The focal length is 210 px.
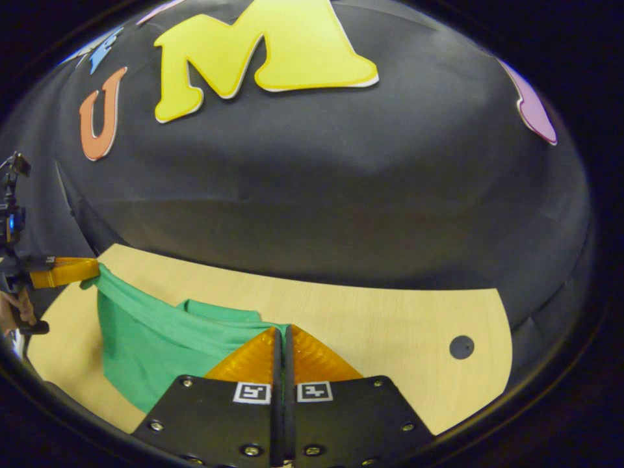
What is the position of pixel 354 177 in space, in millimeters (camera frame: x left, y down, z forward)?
(-53, -78, 242)

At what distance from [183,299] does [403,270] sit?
0.399 metres

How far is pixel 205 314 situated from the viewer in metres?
0.298

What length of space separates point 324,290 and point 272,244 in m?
0.127

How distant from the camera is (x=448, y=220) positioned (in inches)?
9.76

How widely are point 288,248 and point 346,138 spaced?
211mm

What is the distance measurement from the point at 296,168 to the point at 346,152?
2.64 inches

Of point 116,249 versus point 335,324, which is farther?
point 116,249

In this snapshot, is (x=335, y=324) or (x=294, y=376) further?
(x=335, y=324)

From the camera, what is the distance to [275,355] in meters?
0.093

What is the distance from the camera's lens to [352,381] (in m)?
0.064

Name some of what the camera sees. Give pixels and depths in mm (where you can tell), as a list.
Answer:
- shirt (150,331)
- table (397,318): 285 mm

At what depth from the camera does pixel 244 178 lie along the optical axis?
0.892ft

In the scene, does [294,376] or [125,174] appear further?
[125,174]

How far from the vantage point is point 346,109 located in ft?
0.647

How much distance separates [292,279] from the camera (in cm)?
38.7

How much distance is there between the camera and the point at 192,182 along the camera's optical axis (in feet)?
0.953

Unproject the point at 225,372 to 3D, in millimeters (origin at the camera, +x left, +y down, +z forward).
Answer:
(38, 74, 71)
